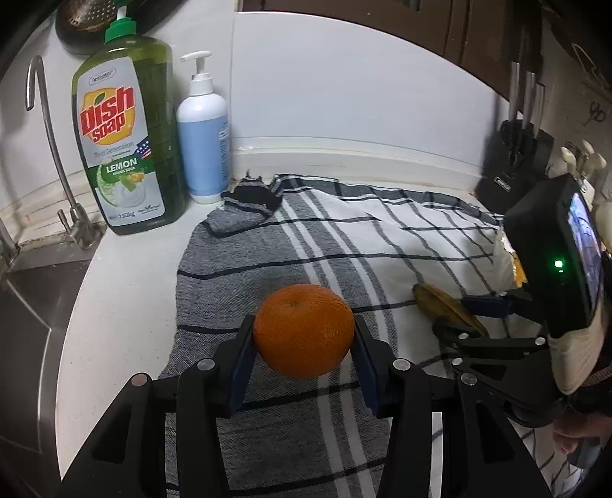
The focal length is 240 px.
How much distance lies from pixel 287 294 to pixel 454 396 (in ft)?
0.27

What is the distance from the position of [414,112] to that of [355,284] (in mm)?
306

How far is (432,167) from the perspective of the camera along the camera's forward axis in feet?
1.19

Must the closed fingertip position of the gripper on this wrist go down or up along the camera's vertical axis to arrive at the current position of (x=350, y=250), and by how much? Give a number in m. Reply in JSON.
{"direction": "up", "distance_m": 0.045}

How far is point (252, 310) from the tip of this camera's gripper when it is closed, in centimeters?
6.4

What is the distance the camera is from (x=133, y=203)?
198 mm

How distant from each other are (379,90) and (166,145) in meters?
0.29

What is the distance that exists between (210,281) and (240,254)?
0.132 ft

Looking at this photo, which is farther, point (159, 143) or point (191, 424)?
point (159, 143)

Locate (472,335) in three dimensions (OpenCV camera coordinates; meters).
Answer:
(0.124, 0.055, 0.133)

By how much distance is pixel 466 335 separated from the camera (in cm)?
13.5

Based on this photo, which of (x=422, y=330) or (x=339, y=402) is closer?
(x=339, y=402)

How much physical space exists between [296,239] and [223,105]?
0.17 meters

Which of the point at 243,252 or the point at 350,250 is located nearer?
the point at 243,252

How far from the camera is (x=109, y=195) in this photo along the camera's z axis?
17.8cm

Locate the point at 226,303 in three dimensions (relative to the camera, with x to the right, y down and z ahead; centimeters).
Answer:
(-6.2, 3.5, 18.0)

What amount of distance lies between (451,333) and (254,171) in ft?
1.01

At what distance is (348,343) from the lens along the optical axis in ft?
0.32

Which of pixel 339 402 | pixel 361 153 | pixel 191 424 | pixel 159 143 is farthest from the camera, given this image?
pixel 361 153

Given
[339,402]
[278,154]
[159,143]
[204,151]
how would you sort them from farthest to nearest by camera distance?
[278,154]
[204,151]
[159,143]
[339,402]

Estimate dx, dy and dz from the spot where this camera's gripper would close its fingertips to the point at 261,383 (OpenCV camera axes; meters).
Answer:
(-0.028, 0.048, 0.012)

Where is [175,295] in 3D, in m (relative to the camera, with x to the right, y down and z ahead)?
(-0.107, 0.030, 0.176)

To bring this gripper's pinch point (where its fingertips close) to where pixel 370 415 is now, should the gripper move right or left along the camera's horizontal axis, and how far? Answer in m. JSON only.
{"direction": "right", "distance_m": 0.046}

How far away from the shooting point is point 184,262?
0.20m

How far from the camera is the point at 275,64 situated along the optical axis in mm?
220

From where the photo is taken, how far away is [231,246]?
8.69 inches

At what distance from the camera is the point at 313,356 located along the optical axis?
87mm
